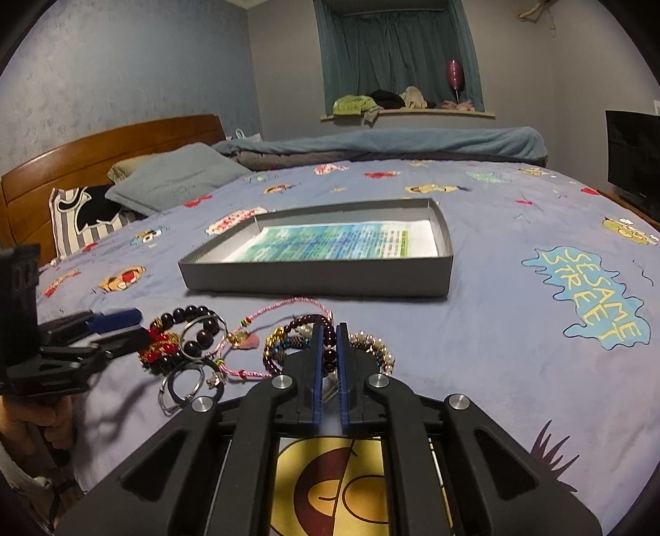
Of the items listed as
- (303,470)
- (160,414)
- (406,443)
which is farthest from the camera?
(160,414)

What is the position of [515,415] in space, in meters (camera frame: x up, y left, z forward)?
(-0.079, -0.100, 0.093)

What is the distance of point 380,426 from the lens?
2.39 inches

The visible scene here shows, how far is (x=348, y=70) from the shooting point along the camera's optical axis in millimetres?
2142

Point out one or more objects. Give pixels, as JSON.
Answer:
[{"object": "dark garnet-bead bracelet", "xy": [307, 330]}]

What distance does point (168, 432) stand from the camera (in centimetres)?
4.6

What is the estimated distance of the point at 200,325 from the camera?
0.215 meters

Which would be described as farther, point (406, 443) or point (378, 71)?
point (378, 71)

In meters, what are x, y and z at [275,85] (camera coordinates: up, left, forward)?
(1.841, 0.540, 2.049)

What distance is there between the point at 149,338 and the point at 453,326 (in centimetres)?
23.1

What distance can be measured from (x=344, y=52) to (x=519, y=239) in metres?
2.901

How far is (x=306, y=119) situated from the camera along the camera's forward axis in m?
2.187

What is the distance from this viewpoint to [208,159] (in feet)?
3.788

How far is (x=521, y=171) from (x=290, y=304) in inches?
35.64

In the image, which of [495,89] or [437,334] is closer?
[437,334]

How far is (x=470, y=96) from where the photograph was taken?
1.704 metres

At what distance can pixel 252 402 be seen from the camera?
0.212 feet

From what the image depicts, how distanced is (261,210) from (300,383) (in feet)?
1.786
